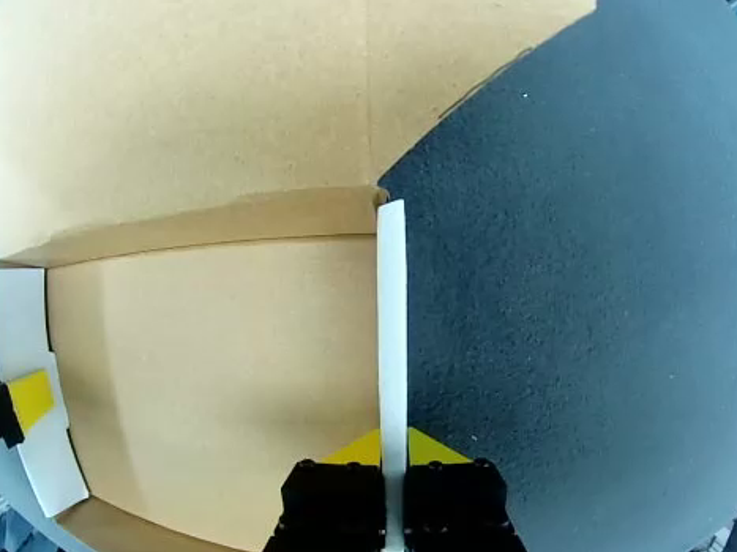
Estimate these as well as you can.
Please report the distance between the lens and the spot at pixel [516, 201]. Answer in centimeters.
10.5 centimeters
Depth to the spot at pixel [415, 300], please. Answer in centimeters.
10.6 centimeters
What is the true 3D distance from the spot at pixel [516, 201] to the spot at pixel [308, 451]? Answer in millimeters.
113 millimeters
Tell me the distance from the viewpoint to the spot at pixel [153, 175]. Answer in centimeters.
11.3 centimeters
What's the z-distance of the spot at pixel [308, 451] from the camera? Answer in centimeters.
10.1 centimeters
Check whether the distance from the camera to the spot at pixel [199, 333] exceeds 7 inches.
no
